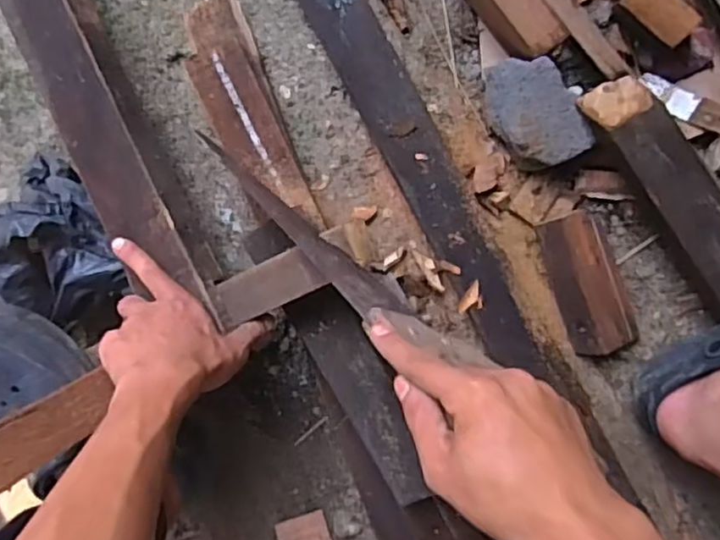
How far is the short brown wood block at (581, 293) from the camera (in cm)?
68.3
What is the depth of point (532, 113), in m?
0.636
